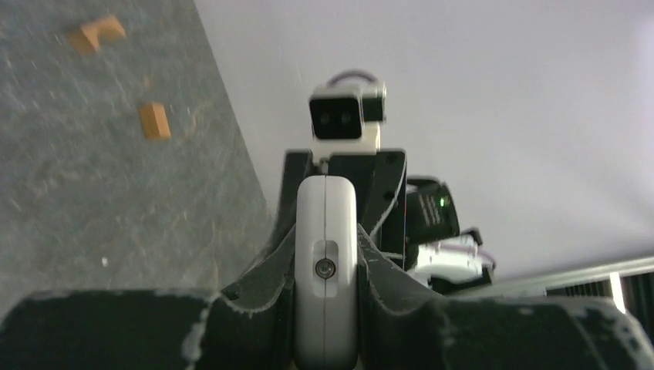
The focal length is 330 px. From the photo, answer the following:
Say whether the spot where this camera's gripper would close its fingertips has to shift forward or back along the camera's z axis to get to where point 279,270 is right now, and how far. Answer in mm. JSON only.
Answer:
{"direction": "back", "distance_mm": 53}

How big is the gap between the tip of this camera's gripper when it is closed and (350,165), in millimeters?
115

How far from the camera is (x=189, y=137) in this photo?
59.0 cm

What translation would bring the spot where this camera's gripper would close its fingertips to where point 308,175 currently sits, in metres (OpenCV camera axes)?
(-0.016, -0.027, 0.099)

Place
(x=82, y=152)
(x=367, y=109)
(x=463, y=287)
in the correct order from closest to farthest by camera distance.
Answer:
1. (x=367, y=109)
2. (x=82, y=152)
3. (x=463, y=287)

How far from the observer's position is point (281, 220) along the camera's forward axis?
21.2cm

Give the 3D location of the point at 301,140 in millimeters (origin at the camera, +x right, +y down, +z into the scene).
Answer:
(-76, -112, 841)

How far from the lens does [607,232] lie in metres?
0.787

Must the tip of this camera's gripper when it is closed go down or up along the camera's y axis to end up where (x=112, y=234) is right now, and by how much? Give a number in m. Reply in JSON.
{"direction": "down", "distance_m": 0.039}

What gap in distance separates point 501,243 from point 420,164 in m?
0.288

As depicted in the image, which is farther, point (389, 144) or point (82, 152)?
point (389, 144)

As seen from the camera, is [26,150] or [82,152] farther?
[82,152]

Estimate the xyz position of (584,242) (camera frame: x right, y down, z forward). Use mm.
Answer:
(616, 140, 800)

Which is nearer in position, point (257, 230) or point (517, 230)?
point (257, 230)

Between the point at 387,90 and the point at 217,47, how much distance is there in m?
0.419

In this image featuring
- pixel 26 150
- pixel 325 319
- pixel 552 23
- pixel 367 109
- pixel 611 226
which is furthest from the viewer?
pixel 611 226

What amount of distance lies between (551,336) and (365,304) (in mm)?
54

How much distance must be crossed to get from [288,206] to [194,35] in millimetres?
643

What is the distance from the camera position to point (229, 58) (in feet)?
2.677

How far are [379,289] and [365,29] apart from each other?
78.2 cm

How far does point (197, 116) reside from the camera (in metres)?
0.632

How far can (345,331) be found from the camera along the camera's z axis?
0.083 meters

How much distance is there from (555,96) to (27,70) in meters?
0.911

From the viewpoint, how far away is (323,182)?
0.320 feet

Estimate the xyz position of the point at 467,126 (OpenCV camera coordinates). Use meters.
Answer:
(0.319, -0.139, 0.778)

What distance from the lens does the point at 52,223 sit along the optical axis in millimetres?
329

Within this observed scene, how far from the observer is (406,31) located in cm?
74.9
